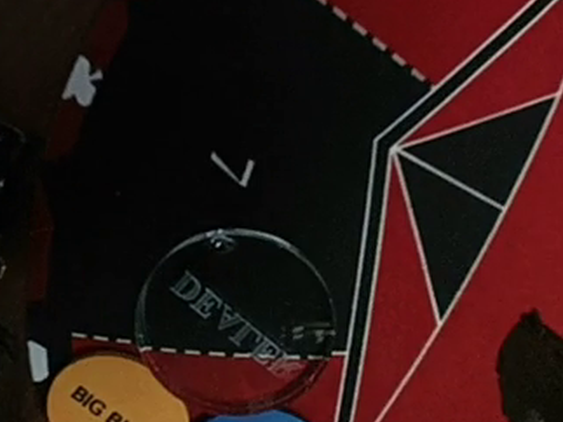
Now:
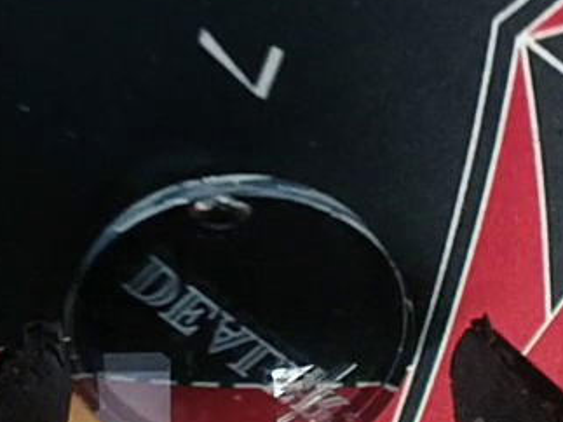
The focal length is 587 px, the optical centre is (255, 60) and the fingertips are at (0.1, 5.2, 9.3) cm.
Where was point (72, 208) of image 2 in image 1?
[142, 248]
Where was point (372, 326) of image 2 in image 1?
[312, 315]
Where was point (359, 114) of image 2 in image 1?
[299, 194]
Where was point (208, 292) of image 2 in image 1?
[216, 291]
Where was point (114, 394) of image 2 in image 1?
[164, 360]
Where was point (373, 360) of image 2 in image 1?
[317, 332]
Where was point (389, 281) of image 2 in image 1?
[319, 287]
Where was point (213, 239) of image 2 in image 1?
[219, 260]
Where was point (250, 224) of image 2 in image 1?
[238, 250]
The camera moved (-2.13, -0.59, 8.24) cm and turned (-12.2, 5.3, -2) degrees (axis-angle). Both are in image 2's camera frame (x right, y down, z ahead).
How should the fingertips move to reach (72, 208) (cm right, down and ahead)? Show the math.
In image 1: (142, 248)
Lens distortion: too large to triangulate
Depth ≈ 9.3 cm
Right of the camera ≈ -3.1 cm
Down from the camera ≈ 2.5 cm
From the fingertips = (right, down, depth) − fingertips = (-3.1, 2.5, 9.3) − (0.1, 5.2, 9.3) = (-3.2, -2.7, 0.0) cm
Between the fingers? no
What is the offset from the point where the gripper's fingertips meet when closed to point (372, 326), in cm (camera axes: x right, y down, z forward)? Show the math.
In image 1: (312, 315)
Lens distortion: large, but it mostly cancels out here
Without the rotation = (312, 315) rotated by (12.2, -5.3, 2) degrees = (249, 177)
Shift in y = 177 − 326 = -149 px
Pixels from centre = 177 − 60 = 117 px
Depth = (focal length × move down − pixels from centre × move ahead) / shift = (587 × (-0.59) − 117 × 8.24) / (-149) = (-346.33 − 964.08) / (-149) = -1310.41 / (-149) = 8.8 cm
Right of the camera ≈ 1.9 cm
Down from the camera ≈ 4.3 cm
From the fingertips = (right, down, depth) − fingertips = (1.9, 4.3, 8.8) − (0.1, 5.2, 9.3) = (1.8, -0.9, -0.5) cm
Between the fingers? maybe
